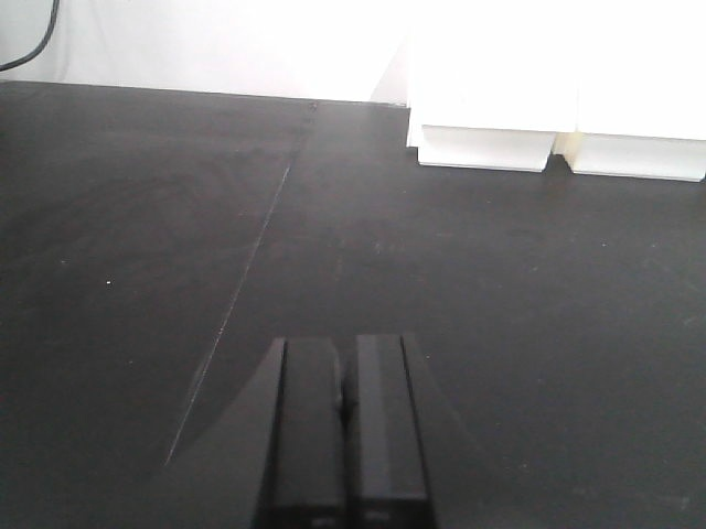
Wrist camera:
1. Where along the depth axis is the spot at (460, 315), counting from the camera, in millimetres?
Looks like 370 mm.
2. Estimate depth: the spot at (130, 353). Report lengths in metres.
About 0.332 m.
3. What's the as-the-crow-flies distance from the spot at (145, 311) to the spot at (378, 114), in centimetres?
That's roughly 44.3 cm.
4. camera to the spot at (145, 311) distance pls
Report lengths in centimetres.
About 36.4 cm.
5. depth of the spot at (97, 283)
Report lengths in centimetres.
It's 38.7 cm away.
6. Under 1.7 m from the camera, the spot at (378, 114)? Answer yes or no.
Yes
